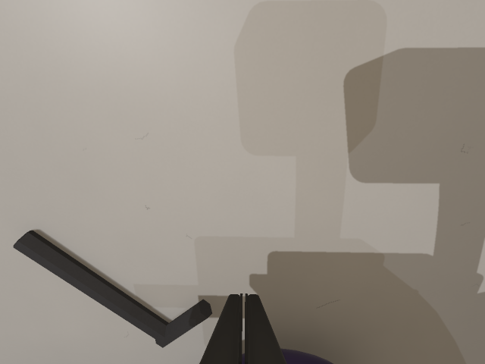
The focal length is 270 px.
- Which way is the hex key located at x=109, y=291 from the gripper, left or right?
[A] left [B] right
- A
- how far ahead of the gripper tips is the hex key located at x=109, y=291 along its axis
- 1.1 cm
